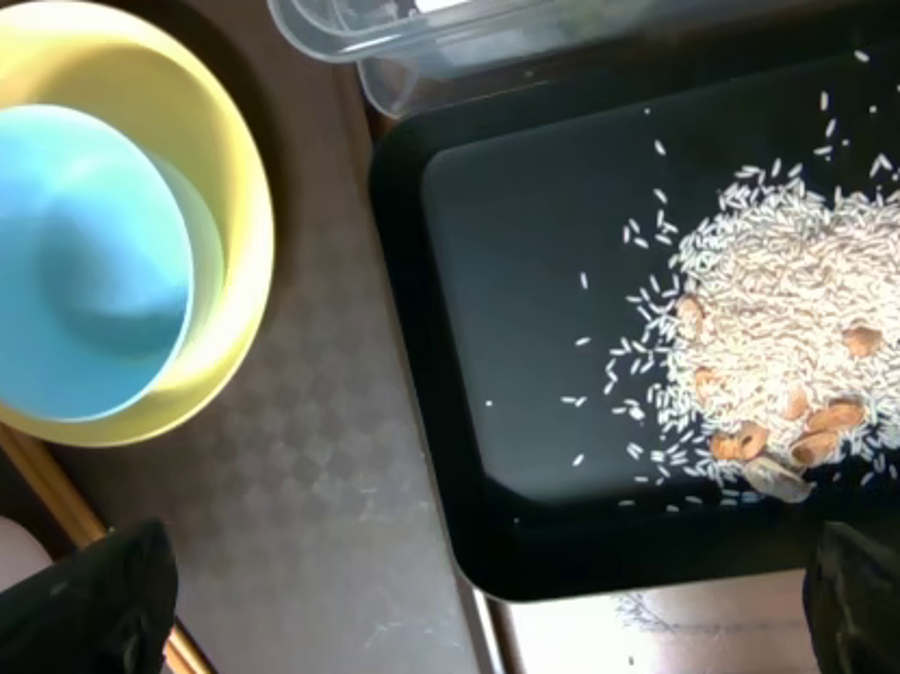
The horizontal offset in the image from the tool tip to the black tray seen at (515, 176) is 0.012 metres right.
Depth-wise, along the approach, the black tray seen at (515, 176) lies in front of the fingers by 0.208 metres.
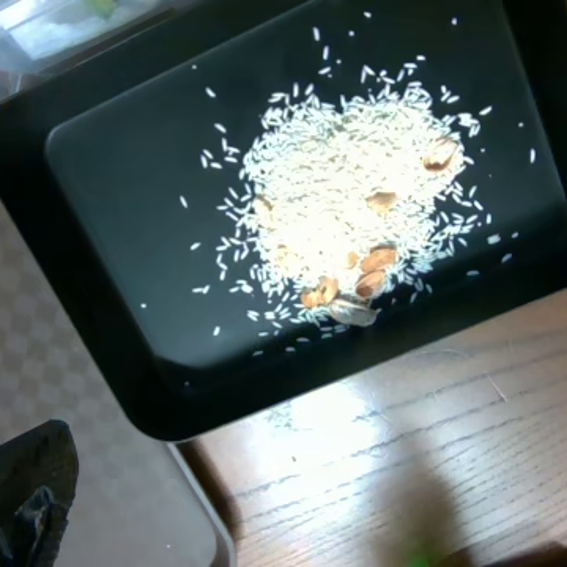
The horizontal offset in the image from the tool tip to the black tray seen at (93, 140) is 0.122 metres left.
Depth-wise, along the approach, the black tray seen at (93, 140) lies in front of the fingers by 0.203 metres.
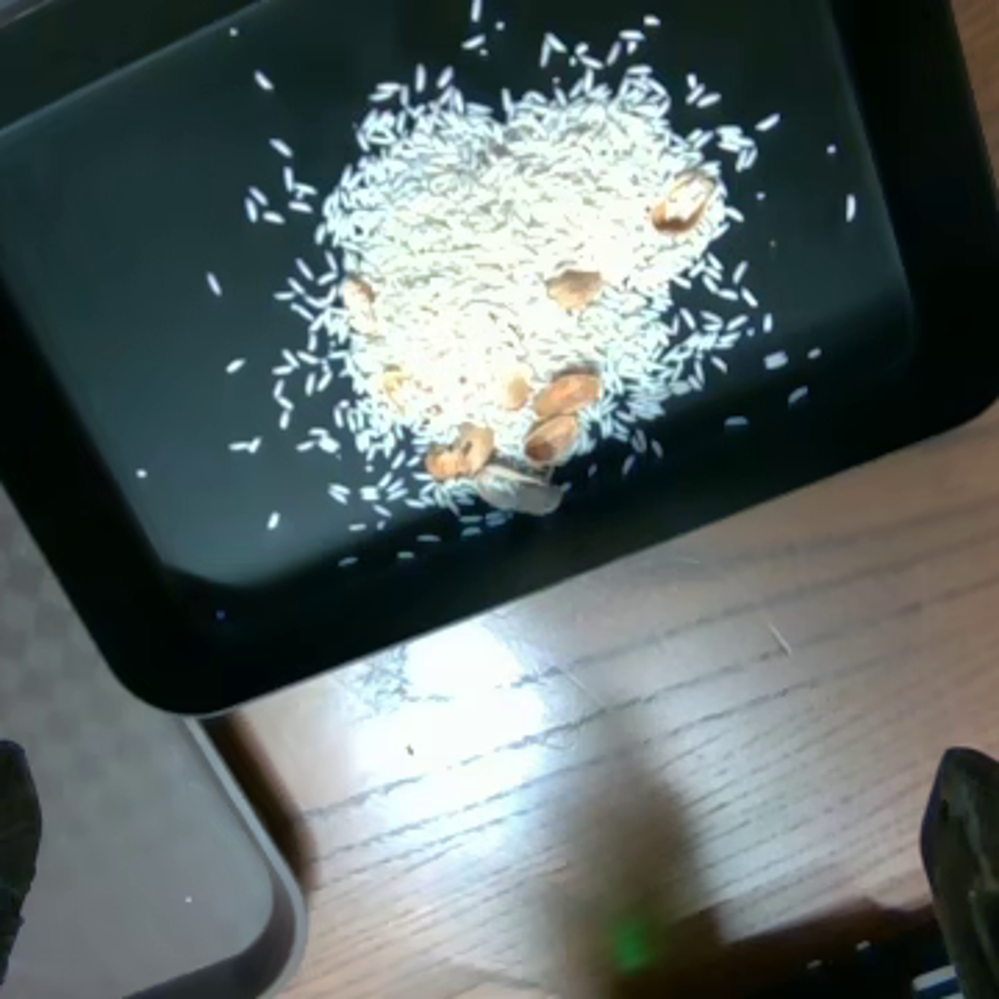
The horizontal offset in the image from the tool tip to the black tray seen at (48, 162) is 0.123 metres left.
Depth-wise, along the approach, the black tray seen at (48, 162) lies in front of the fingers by 0.202 metres.
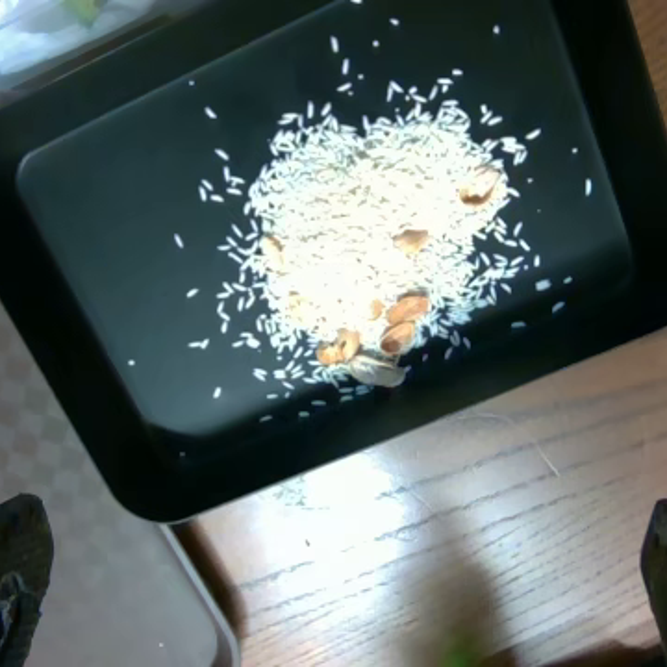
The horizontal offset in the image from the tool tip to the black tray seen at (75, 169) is 0.121 metres left.
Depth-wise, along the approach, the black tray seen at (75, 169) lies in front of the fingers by 0.204 metres.
